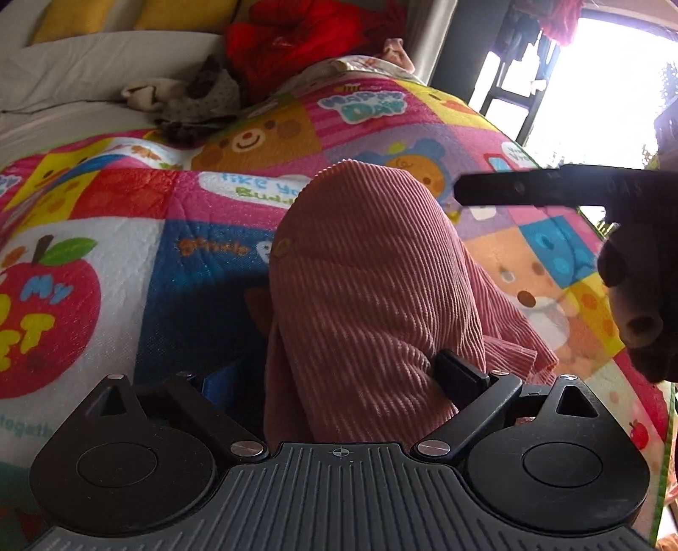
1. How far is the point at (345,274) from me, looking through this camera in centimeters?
13.4 cm
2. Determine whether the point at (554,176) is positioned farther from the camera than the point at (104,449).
yep
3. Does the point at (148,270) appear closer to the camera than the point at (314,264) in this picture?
nope
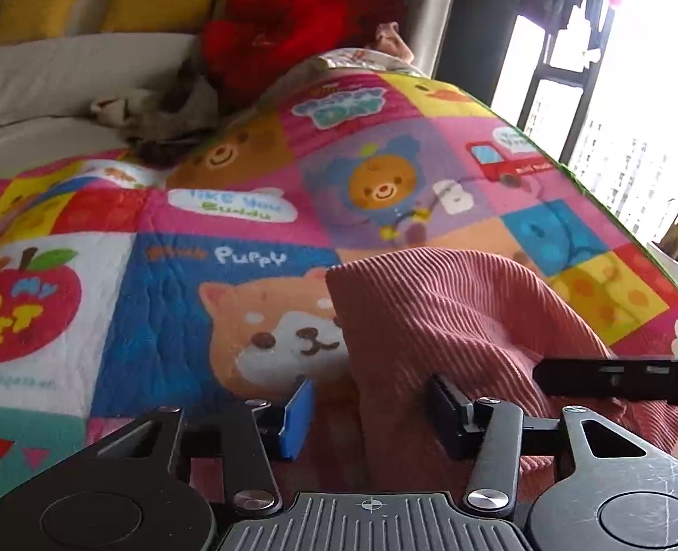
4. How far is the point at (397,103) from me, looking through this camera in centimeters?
55.1 cm
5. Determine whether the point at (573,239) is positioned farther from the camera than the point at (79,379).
yep
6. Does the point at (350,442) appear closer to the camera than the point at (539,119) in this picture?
yep
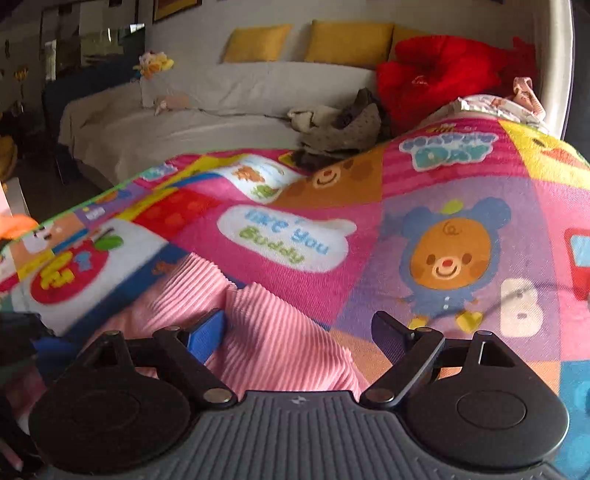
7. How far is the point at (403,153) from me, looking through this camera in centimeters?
34.4 cm
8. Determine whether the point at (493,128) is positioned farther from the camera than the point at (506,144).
yep
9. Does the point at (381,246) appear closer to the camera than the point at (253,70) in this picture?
yep
